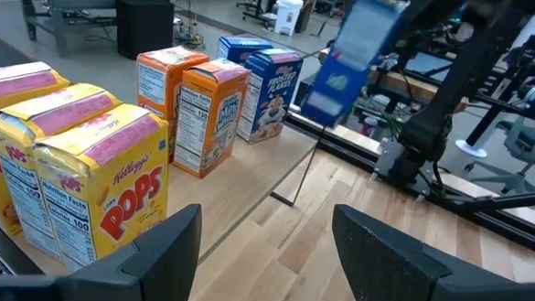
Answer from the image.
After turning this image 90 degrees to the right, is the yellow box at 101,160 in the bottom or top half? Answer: Top
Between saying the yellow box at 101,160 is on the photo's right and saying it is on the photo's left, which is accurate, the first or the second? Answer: The second
